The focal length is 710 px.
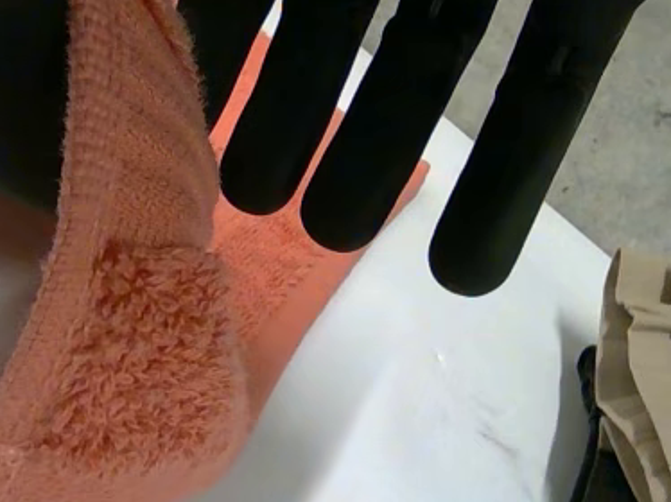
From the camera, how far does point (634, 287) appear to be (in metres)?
0.341

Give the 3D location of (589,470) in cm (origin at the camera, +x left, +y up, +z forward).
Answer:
(-9.2, -8.1, 26.8)

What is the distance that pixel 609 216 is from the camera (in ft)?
2.088

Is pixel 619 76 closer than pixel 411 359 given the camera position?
No

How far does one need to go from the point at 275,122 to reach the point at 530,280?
326 mm

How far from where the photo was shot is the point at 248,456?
0.183 metres

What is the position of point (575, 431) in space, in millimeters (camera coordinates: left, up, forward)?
(-102, -77, 313)

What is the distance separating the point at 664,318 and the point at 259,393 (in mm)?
186

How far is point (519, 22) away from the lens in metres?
0.600

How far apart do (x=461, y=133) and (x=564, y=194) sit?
0.347 feet

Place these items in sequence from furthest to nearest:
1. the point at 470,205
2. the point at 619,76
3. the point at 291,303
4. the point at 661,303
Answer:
the point at 619,76 → the point at 661,303 → the point at 291,303 → the point at 470,205

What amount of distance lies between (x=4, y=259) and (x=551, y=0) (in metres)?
0.136

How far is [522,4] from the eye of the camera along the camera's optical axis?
594mm

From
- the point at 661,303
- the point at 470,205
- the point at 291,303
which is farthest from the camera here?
the point at 661,303

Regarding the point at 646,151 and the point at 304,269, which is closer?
the point at 304,269

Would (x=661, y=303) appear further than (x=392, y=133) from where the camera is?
Yes

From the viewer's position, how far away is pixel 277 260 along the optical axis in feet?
0.824

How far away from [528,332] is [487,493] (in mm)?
139

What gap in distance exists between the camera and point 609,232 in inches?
25.24

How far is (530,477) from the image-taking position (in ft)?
0.867

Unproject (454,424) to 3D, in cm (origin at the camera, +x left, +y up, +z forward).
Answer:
(-4.2, -6.3, 26.0)

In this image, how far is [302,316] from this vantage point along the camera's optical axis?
0.240 metres

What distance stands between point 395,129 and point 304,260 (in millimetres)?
134
